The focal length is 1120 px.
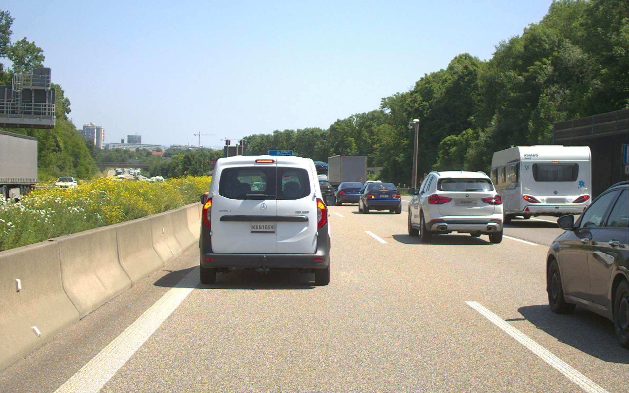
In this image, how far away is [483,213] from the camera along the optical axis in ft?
81.8

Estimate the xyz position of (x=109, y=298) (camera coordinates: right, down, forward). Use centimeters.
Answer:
(-230, 120, 1273)

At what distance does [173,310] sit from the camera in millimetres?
12581

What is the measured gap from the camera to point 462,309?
12.9 meters

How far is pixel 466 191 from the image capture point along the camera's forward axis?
25026 mm

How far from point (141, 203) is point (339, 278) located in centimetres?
393

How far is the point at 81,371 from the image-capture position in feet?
28.2

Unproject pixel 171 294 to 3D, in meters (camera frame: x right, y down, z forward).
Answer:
(-1.80, 1.29, 14.26)

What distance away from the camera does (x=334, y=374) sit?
858 cm

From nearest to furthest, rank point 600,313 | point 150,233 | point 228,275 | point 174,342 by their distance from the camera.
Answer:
1. point 174,342
2. point 600,313
3. point 228,275
4. point 150,233

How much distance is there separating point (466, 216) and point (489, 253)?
2408 millimetres

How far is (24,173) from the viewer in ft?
207

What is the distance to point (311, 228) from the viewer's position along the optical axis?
1451 centimetres

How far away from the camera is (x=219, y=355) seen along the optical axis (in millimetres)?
9574

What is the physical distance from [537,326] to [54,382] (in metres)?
5.38

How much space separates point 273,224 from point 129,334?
162 inches

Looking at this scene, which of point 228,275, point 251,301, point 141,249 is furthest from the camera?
point 141,249

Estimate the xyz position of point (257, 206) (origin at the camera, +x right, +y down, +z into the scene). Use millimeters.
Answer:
(-700, 183, 14432)

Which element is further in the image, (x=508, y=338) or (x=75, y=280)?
(x=75, y=280)

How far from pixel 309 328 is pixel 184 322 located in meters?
1.39

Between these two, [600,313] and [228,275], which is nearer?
[600,313]

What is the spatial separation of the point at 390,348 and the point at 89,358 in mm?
2645

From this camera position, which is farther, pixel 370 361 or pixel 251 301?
pixel 251 301
